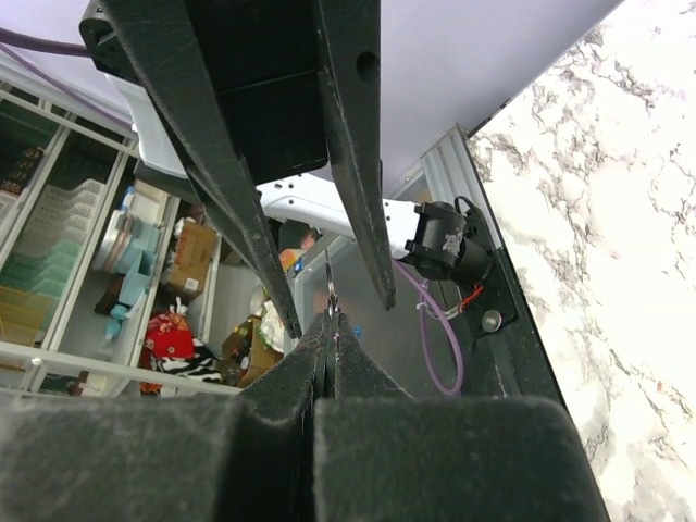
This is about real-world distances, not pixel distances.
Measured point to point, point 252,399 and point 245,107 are 0.117 m apart.
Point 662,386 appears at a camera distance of 0.392 m.
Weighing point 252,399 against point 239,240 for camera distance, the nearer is point 252,399.
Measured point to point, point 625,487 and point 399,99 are 0.611 m apart.
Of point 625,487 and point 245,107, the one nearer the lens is point 245,107.
